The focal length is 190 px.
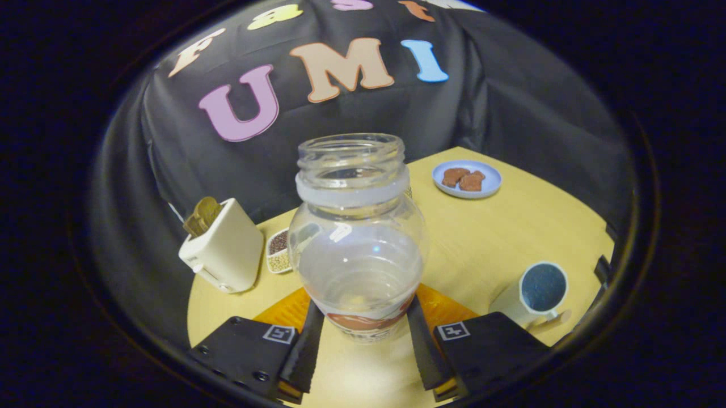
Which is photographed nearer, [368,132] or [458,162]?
[458,162]

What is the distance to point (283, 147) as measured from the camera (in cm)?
53.4

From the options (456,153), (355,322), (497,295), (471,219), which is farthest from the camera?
(456,153)

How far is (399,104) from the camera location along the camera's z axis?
22.77 inches

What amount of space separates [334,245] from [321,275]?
1.7cm

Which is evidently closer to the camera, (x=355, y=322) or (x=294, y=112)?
(x=355, y=322)

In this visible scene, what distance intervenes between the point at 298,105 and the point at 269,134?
0.141 meters

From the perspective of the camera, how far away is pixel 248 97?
39.0cm

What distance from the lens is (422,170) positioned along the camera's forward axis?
0.570 meters

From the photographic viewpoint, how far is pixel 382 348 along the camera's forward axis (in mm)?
175

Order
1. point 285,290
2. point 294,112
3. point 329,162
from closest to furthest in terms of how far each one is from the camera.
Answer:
point 329,162 → point 285,290 → point 294,112

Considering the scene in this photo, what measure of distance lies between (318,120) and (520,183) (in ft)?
2.170

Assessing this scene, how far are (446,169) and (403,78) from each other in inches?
17.71

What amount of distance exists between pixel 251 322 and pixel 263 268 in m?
0.351

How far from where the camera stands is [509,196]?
36.4 centimetres

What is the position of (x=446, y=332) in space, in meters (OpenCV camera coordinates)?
(0.036, 0.065, 0.062)

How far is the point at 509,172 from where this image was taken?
17.66 inches

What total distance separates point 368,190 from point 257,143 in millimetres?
614

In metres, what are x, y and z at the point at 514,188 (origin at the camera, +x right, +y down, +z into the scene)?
(0.395, -0.069, 0.382)

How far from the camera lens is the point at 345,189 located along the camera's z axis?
63 millimetres

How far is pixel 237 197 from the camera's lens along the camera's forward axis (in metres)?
0.556

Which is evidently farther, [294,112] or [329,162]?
[294,112]

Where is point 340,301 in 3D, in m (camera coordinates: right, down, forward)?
(-0.012, 0.046, 0.074)
